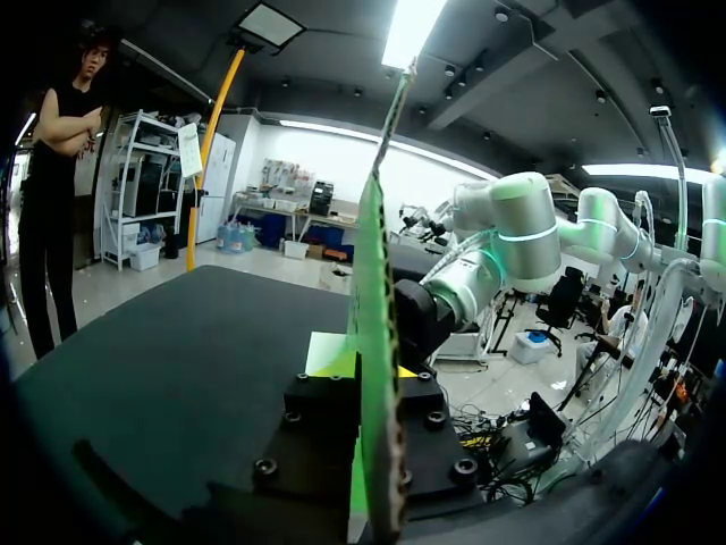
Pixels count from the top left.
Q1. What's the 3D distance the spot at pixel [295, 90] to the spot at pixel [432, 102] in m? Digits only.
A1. 2.68

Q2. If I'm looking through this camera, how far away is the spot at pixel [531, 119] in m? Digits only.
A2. 2.67

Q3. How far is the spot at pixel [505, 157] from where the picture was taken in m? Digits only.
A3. 4.18

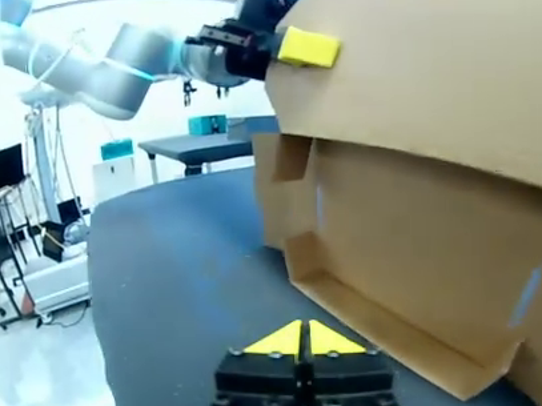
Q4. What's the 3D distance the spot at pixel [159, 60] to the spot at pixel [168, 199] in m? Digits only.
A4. 0.29

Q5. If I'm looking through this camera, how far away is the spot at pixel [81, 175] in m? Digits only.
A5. 2.38

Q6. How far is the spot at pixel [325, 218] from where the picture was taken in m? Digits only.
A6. 0.25

